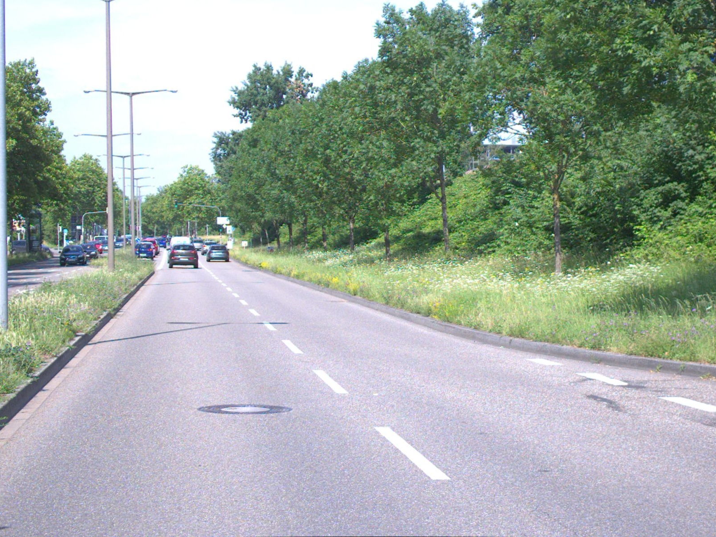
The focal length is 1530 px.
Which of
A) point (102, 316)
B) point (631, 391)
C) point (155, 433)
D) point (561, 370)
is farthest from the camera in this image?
point (102, 316)

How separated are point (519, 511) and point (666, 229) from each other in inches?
1177

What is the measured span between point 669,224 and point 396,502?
97.4ft

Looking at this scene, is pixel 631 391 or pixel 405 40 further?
pixel 405 40

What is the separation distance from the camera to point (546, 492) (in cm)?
905

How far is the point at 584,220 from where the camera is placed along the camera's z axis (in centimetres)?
4460

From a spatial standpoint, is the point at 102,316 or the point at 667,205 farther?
the point at 667,205

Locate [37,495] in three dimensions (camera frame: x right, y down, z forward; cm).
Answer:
(-183, 129, 880)

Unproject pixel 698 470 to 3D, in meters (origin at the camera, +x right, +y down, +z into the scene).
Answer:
(2.25, 1.32, 10.11)

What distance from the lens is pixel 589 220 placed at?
43967 millimetres

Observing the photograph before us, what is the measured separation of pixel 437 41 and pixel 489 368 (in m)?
32.3

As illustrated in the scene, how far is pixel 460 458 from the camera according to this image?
417 inches

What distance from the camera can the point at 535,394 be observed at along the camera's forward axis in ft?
49.9

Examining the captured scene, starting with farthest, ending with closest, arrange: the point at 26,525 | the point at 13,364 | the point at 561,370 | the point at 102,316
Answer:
the point at 102,316
the point at 561,370
the point at 13,364
the point at 26,525

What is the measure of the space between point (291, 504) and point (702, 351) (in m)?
10.9

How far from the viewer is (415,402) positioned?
14.4m

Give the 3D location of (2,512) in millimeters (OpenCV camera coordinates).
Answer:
(-1911, 1306, 8275)

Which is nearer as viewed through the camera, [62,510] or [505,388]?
[62,510]

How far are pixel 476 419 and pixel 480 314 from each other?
13.7 meters

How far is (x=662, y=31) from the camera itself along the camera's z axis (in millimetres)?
20969

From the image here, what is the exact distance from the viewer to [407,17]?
169ft

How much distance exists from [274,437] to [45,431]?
1816 millimetres

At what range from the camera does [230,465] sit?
10.0m
